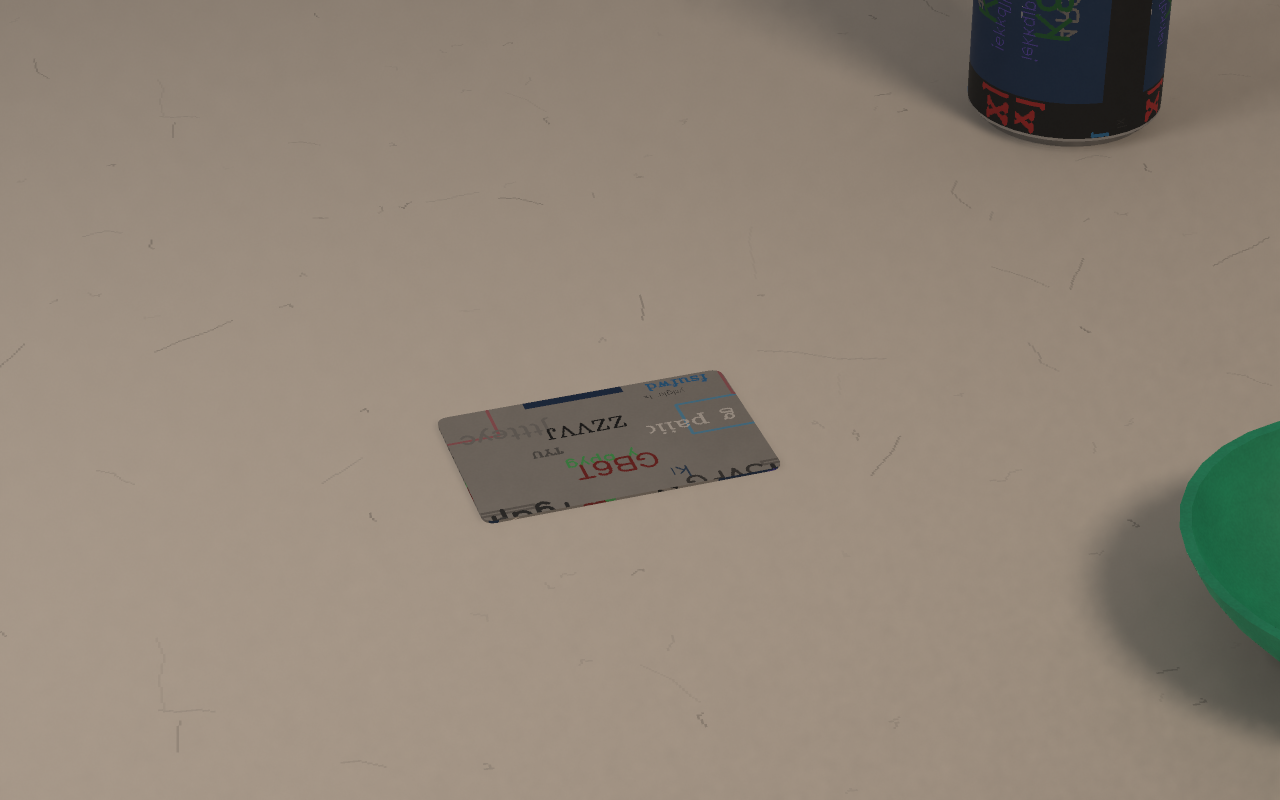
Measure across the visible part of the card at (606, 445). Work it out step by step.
Real span: about 8.5 cm
Edge pixels: (460, 472), (752, 419)
Apparent span = sqrt((752 - 460)^2 + (472 - 419)^2) = 297 px
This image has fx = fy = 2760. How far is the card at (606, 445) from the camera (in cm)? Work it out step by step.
Depth = focal length * real span / apparent span = 2760 * 8.5 / 297 = 79.0 cm
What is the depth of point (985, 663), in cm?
69.3
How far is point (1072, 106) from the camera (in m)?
0.916
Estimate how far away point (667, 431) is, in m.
0.782
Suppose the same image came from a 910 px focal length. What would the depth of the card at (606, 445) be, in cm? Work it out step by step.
Depth = focal length * real span / apparent span = 910 * 8.5 / 297 = 26.0 cm
